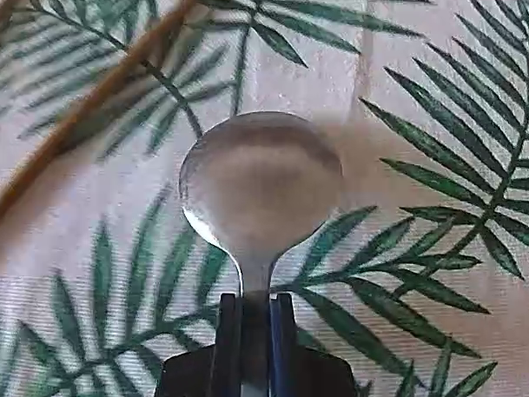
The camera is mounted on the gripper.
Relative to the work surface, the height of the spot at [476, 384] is 0.0 inches.
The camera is 5.4 inches above the work surface.
